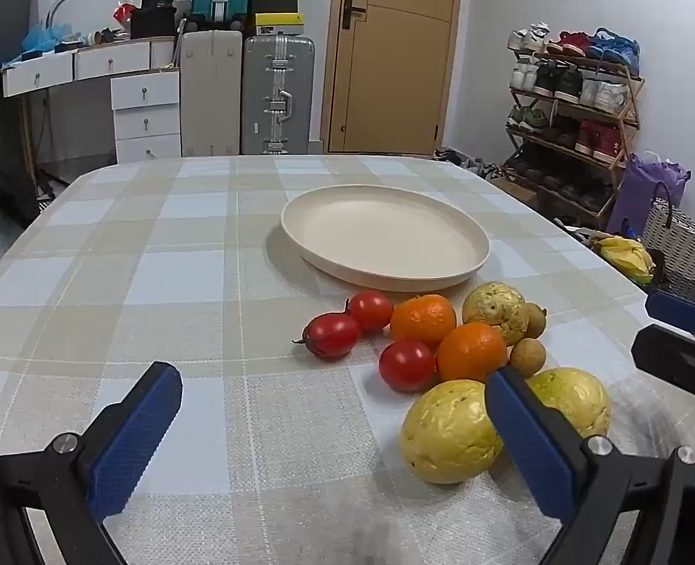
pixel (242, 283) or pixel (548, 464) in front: Pixel (548, 464)
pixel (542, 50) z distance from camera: 155 centimetres
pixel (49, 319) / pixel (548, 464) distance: 35 centimetres
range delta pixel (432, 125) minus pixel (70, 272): 265 centimetres
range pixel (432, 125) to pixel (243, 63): 186 centimetres
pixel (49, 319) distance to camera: 24 centimetres
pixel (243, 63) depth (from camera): 166 centimetres
